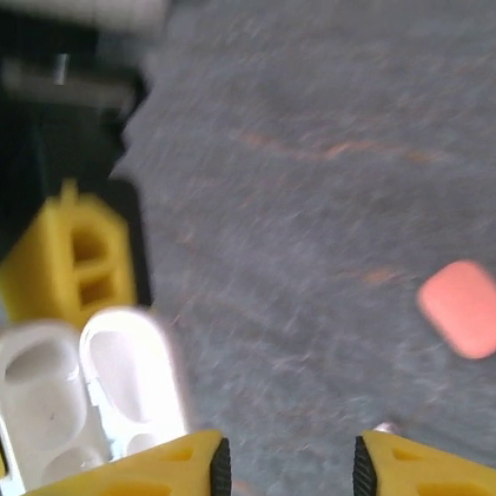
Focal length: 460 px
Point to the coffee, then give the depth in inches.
The camera can't see the coffee from here.
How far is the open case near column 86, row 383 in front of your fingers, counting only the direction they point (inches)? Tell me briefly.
Around 0.8in to go.
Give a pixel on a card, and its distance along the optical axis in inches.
I can't find the card in this picture.
